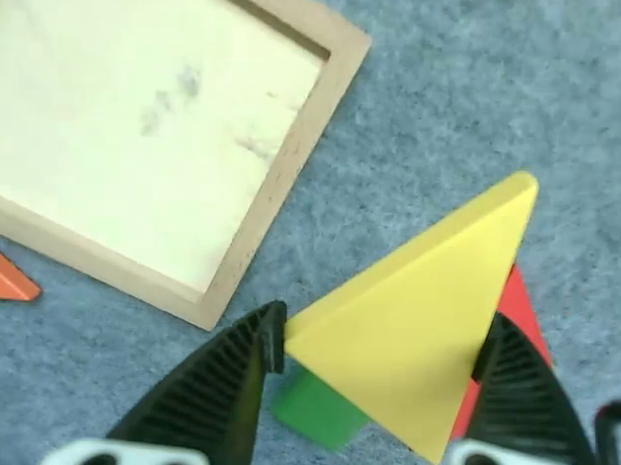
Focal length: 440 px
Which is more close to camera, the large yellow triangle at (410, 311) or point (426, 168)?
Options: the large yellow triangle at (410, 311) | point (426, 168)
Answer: the large yellow triangle at (410, 311)
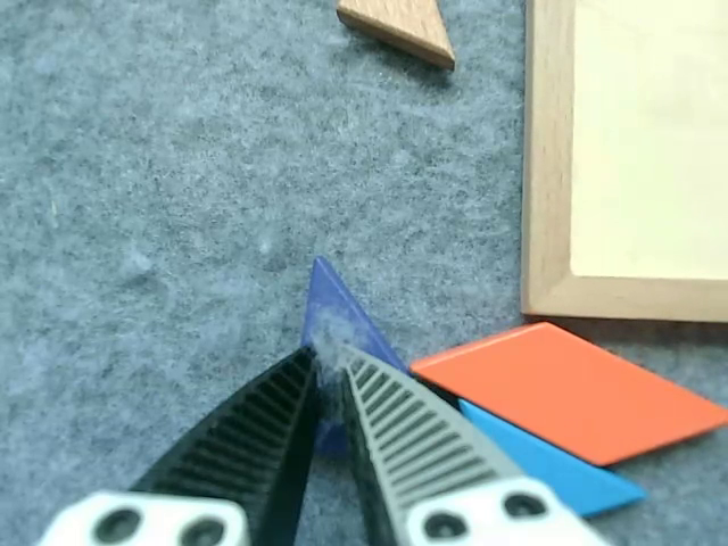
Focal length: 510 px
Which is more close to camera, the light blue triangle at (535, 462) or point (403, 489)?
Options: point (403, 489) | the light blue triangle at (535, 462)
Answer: point (403, 489)
